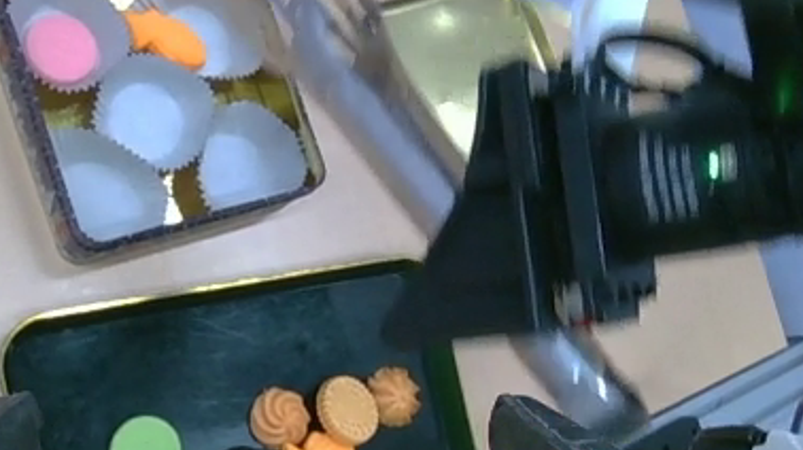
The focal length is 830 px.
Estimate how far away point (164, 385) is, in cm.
52.6
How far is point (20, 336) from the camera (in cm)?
48.0
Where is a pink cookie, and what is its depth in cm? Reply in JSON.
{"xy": [62, 52], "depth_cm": 50.0}
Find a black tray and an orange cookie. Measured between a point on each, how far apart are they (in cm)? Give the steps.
Black tray: pixel (190, 359), depth ≈ 53.6 cm
Orange cookie: pixel (345, 404), depth ≈ 56.1 cm
Difference in the image plane ≈ 10.6 cm
Depth difference = 56.1 - 53.6 = 2.5 cm
Total distance = √(difference in the image plane² + depth difference²) = √(10.6² + 2.5²) = 10.9 cm
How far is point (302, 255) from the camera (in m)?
0.587
